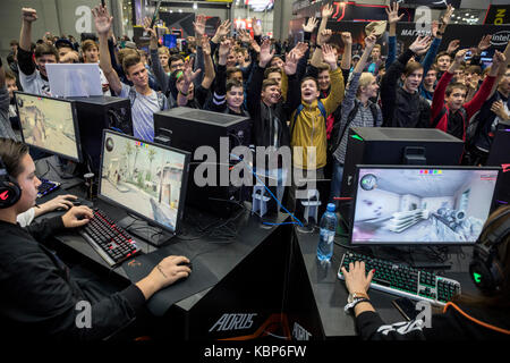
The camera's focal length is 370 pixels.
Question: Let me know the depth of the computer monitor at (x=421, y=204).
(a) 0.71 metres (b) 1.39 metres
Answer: b

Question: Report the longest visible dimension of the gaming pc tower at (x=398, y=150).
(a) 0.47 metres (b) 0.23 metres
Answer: a

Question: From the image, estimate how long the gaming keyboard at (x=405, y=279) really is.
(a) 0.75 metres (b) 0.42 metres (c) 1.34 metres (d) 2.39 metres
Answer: b

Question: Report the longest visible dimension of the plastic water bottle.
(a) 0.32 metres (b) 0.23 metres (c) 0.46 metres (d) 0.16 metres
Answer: b

